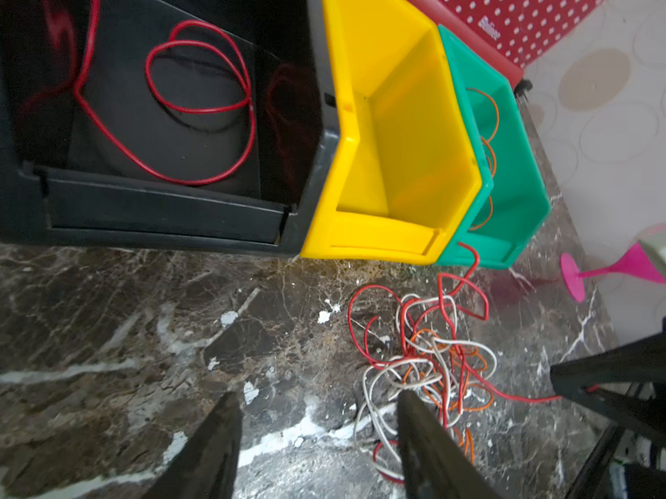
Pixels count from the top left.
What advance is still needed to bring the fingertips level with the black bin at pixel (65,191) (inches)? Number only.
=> 1.4
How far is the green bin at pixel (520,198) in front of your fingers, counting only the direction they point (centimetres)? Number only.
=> 20.0
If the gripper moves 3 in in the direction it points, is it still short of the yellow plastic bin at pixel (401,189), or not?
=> Yes
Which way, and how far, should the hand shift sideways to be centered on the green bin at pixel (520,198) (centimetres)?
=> 19.6 to the right
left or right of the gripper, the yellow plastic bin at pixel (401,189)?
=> right
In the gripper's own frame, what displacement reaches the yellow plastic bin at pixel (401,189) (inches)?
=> 2.8 to the right, 0.8 up and 6.9 forward
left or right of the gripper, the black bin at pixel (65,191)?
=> left
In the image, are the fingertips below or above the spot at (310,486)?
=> Above
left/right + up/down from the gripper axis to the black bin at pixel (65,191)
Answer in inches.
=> 3.5 to the left and 2.4 up
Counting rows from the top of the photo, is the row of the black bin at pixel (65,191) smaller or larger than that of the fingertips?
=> Smaller
